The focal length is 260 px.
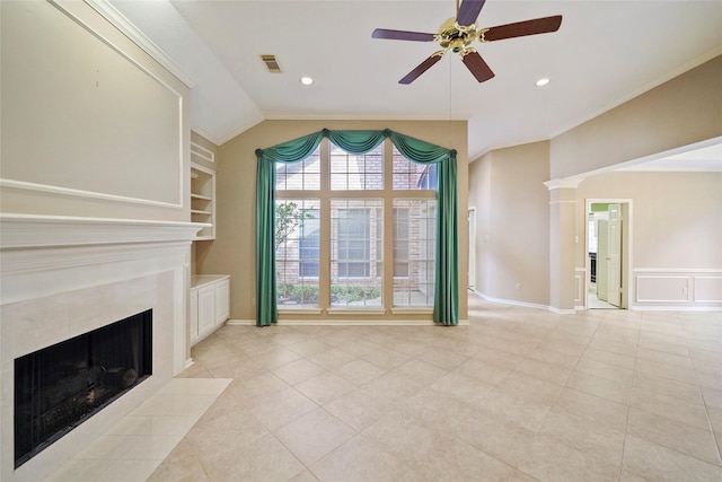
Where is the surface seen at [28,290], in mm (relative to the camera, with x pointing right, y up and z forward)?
(-1891, -283, 1467)

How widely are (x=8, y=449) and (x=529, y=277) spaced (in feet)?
21.6

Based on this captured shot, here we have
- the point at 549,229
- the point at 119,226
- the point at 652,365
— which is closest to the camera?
the point at 119,226

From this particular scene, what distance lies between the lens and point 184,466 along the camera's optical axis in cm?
162

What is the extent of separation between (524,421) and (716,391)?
2.12 metres

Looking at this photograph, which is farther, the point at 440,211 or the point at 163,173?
the point at 440,211

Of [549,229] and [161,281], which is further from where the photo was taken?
[549,229]

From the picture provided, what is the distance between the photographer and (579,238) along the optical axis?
16.0ft

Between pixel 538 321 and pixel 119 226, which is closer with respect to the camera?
pixel 119 226

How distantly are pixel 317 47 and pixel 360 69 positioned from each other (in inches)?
21.8

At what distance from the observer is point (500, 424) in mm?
1984

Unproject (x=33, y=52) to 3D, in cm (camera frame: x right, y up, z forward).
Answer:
(-186, 107, 146)

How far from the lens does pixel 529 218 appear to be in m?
5.27

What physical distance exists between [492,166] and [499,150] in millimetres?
343

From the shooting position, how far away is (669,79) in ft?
9.66

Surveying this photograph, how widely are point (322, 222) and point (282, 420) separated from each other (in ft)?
8.96

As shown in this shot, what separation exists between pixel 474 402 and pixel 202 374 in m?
2.69

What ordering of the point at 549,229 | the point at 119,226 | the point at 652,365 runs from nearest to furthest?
the point at 119,226 < the point at 652,365 < the point at 549,229

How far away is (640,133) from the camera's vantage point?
3.30m

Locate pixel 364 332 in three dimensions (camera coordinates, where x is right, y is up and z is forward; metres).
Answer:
(0.06, -1.37, 3.88)

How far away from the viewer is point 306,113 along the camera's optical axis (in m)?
4.02

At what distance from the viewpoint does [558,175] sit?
4.78m

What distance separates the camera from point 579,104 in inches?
146
